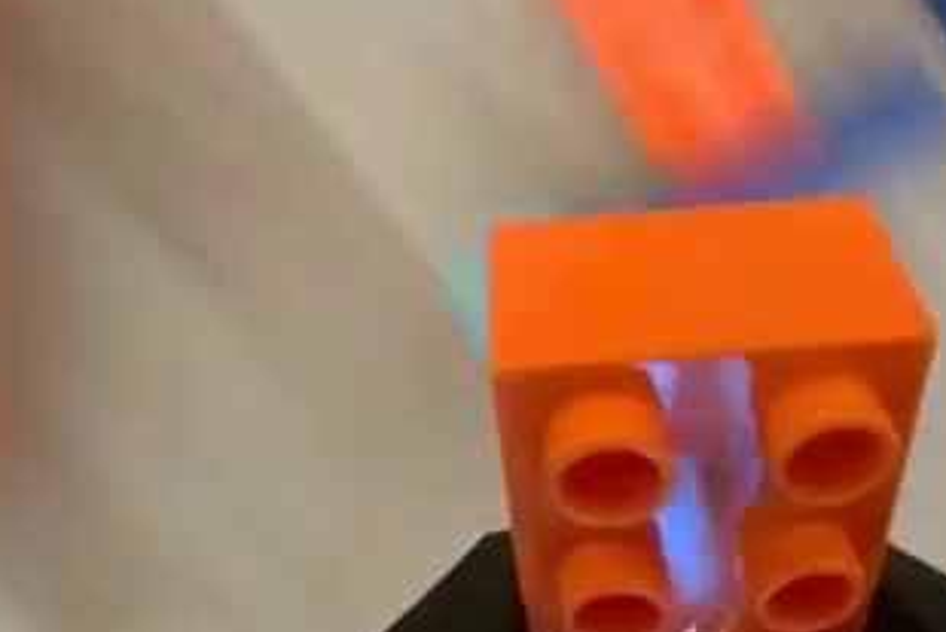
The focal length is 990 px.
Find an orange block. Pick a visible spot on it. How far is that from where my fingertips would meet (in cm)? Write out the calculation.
Where the fingertips would meet: pixel (690, 579), depth ≈ 10.9 cm
Orange block: pixel (715, 331), depth ≈ 7.0 cm
Ahead = object depth - fingertip depth = 7.0 - 10.9 = -3.9 cm
Right of the fingertips ≈ -0.2 cm
Down from the fingertips ≈ -2.4 cm
Distance = √(ahead² + right² + down²) = √((-3.9)² + (-0.2)² + (-2.4)²) = 4.6 cm
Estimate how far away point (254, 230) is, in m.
0.23
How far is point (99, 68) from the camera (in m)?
0.23
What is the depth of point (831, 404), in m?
0.07
